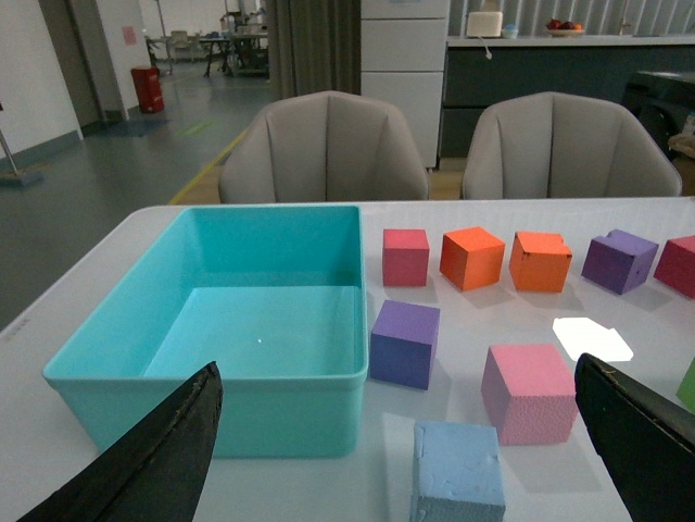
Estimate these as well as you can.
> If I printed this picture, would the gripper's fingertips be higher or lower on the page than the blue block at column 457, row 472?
higher
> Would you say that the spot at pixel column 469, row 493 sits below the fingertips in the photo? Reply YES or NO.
YES
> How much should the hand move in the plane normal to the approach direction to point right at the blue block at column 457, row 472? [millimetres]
right: 64, down: 190
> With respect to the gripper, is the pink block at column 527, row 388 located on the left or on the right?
right
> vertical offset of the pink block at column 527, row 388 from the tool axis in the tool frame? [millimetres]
down: 187
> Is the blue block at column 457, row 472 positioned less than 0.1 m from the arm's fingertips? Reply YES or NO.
NO
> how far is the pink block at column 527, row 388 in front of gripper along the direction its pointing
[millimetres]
173
